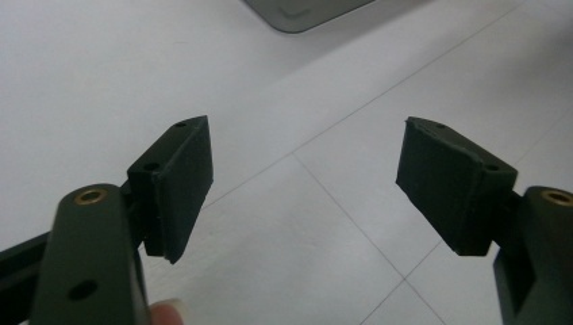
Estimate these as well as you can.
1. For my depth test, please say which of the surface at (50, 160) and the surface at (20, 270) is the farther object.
the surface at (50, 160)
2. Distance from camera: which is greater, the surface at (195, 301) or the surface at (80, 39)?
the surface at (80, 39)
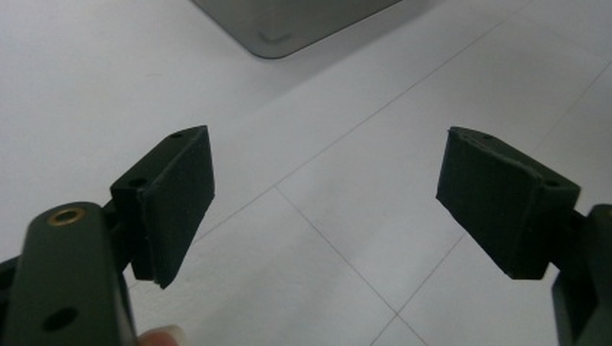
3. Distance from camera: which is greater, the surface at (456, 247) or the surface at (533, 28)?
the surface at (533, 28)
